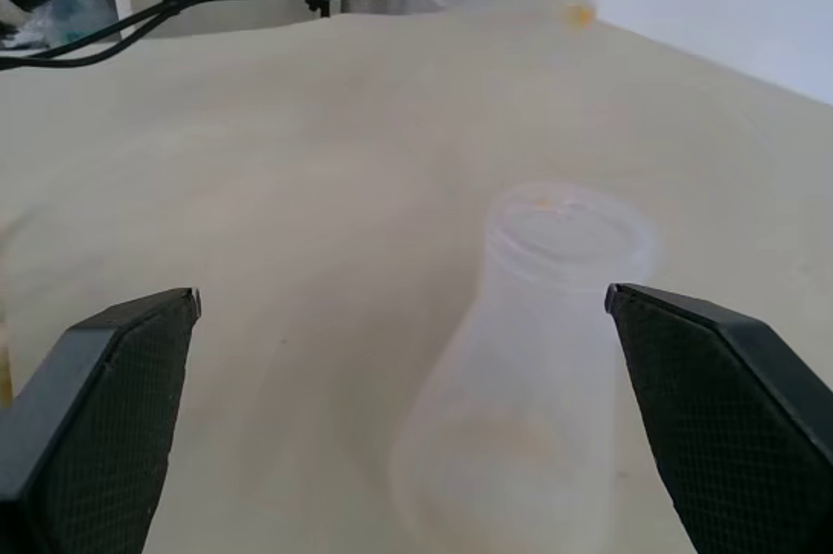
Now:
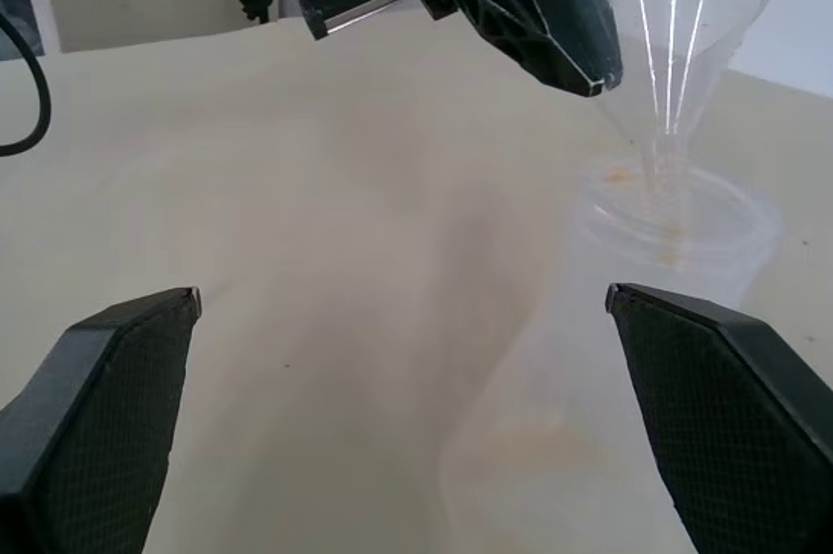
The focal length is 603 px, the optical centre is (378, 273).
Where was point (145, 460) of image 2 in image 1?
on the gripper
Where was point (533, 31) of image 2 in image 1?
moved
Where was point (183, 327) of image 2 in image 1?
on the gripper
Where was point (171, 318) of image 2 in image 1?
on the gripper
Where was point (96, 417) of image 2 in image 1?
on the gripper
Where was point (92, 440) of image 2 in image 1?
on the gripper
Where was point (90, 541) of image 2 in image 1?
on the gripper
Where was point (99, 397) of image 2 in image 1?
on the gripper
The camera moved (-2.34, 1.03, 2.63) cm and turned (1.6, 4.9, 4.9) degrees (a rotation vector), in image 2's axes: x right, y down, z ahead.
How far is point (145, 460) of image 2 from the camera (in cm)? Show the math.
Match in image 1: it moves with the camera, so can't triangulate
Depth: about 7.4 cm
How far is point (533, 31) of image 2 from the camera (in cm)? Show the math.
Match in image 1: it moved, so can't triangulate
Depth: about 16.1 cm
